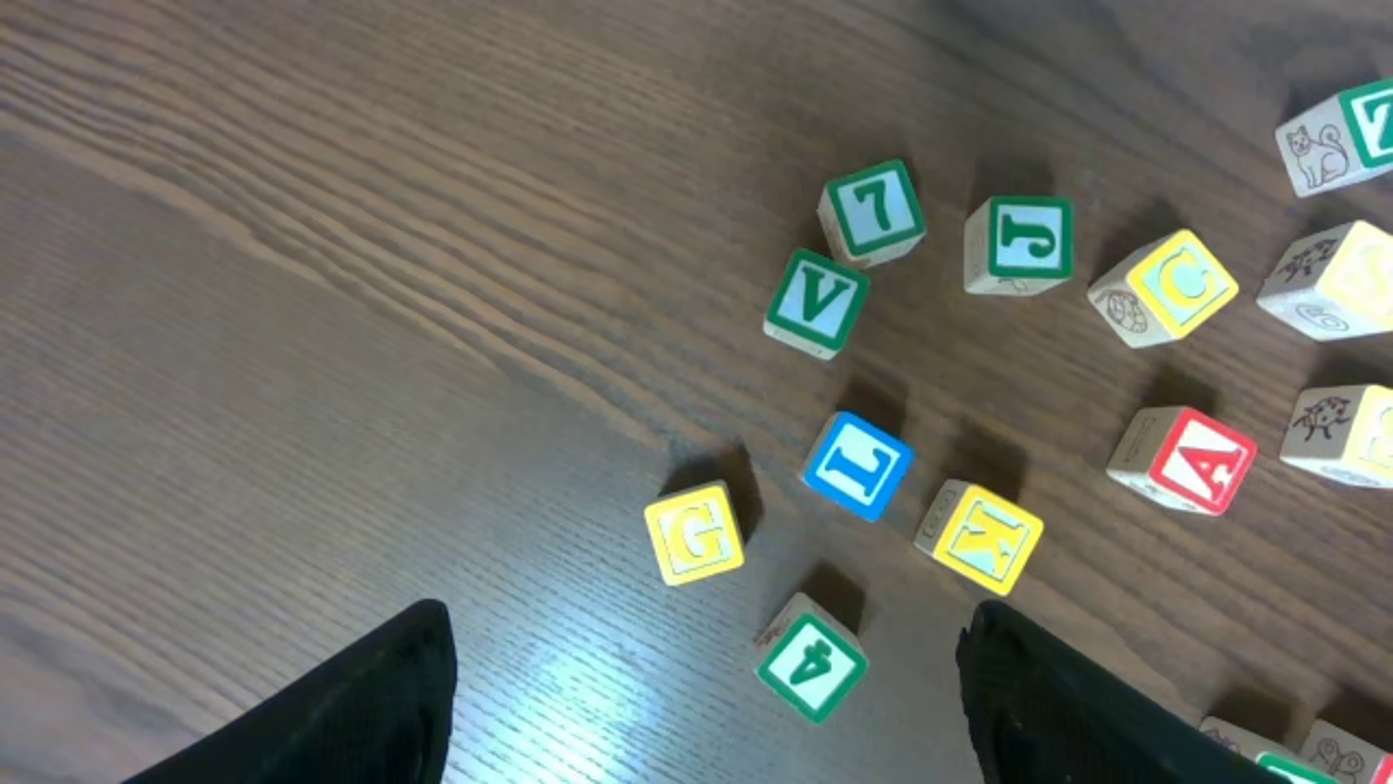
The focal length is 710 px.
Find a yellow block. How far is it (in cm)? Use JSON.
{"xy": [693, 532], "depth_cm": 25.5}
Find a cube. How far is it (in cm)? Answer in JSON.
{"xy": [1167, 286], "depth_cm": 25.0}
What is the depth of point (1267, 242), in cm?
27.8
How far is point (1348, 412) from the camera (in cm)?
24.7
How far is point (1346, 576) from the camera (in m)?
0.269
